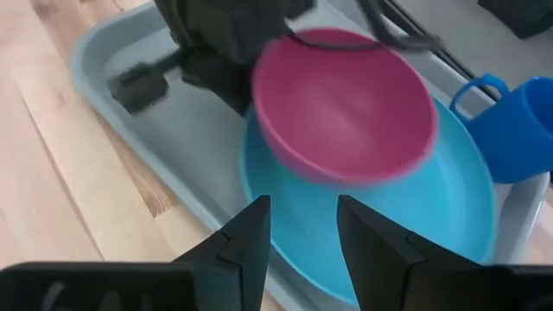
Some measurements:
Distance of the spot at (296, 195) from the lens? about 268mm
Is the spot at (479, 59) less than 4000mm from the camera? Reply YES or NO. YES
how far away is the spot at (367, 115) from the camera in this shot about 249mm
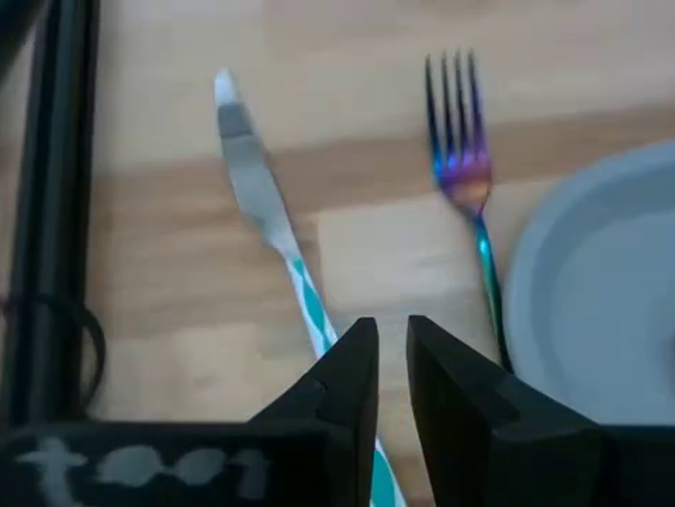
Distance of the spot at (256, 372) from the lens? about 189mm
Is the spot at (163, 147) less than 140mm from the camera? Reply YES or NO. NO
how far away is the spot at (466, 348) from the camera in this shot about 84mm
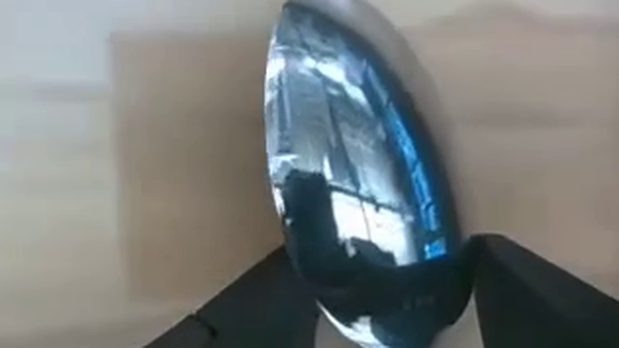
Distance of the spot at (238, 87) from the lens? about 100mm
Is the spot at (253, 118) less than 200mm from the camera? Reply YES or NO. YES
how far away is the spot at (120, 130) from the camera in this shot about 99mm
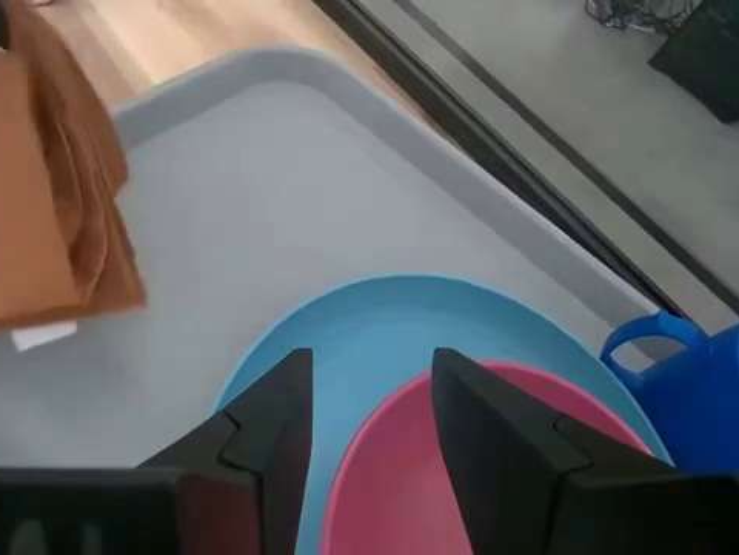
Distance of the spot at (616, 219) from the lens? about 1836mm
Is the spot at (447, 293) less than 170mm from the camera? Reply YES or NO. NO
how far away is the spot at (561, 57) from the camera in this shot about 2308mm
